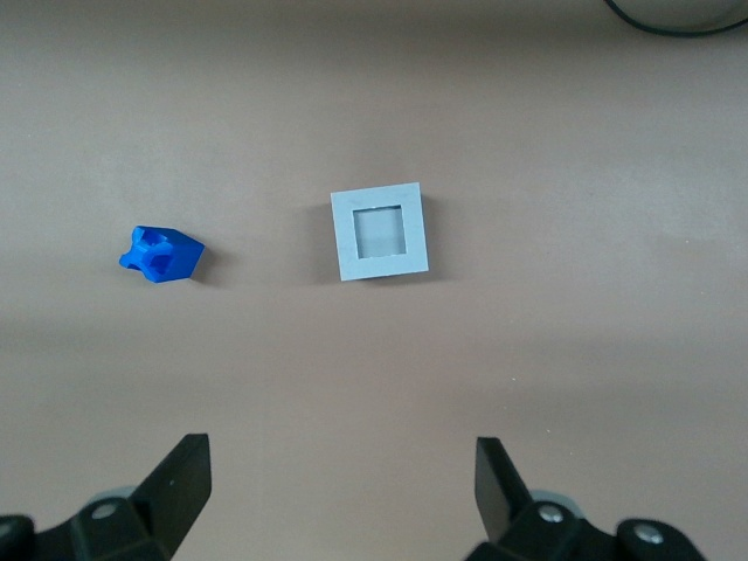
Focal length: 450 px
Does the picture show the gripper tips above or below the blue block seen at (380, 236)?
below
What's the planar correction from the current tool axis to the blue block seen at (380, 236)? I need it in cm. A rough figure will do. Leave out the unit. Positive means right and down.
(1, -6)
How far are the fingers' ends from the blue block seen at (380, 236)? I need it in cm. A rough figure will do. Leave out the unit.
33
